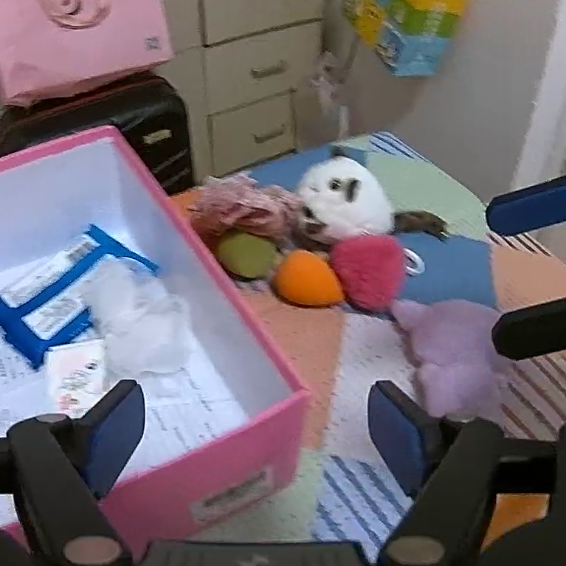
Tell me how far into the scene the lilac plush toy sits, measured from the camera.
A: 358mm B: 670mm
A
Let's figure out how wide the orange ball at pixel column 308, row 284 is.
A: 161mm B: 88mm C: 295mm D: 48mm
D
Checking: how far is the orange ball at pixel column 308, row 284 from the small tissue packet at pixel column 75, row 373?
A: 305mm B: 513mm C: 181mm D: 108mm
C
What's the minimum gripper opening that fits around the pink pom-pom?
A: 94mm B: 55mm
B
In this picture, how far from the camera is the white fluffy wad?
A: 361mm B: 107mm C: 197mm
A
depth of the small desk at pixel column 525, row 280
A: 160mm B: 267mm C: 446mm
C
